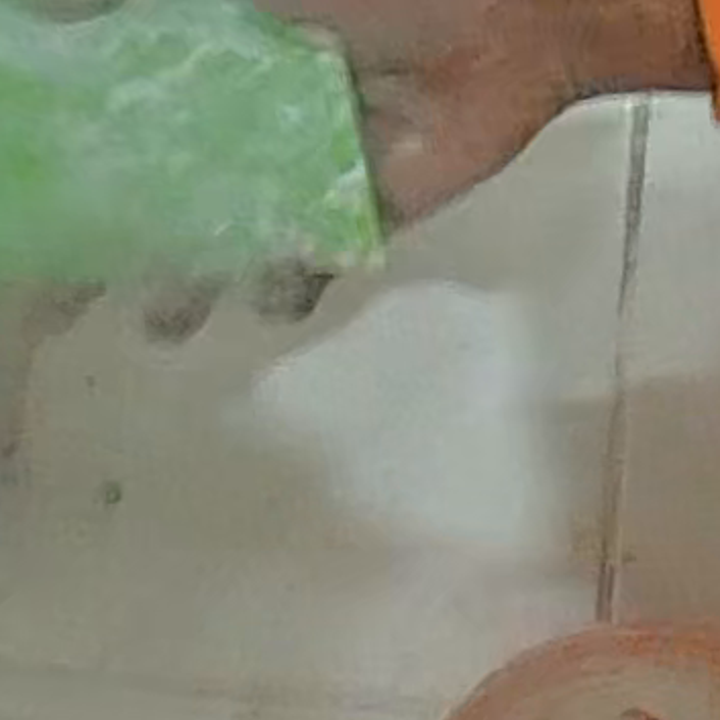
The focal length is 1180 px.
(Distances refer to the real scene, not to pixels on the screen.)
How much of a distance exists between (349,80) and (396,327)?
0.183m

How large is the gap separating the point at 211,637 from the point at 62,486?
0.087 m

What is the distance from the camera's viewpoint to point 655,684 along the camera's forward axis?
453mm

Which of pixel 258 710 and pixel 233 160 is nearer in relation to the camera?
pixel 233 160

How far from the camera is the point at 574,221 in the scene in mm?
512

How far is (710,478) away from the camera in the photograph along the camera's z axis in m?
0.485

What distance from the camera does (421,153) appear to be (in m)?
0.341

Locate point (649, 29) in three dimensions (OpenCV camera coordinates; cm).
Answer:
(7.9, -9.0, 31.9)

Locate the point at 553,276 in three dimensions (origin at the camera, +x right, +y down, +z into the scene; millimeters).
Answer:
(85, -37, 509)

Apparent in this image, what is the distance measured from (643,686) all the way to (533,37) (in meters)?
0.263

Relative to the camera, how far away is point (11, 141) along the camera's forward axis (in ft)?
1.107

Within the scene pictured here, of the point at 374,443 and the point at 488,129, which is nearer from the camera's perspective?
the point at 488,129

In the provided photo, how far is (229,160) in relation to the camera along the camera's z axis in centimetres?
33.8

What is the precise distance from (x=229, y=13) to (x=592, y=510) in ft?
0.844

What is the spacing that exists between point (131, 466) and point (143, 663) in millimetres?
81

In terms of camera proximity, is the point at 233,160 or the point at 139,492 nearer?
the point at 233,160

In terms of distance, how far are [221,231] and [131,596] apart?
20.9 cm

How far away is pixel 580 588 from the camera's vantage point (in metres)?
0.475

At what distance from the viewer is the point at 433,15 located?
0.316 m

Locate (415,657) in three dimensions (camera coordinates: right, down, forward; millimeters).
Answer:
(23, 122, 477)

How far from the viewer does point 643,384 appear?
495 millimetres
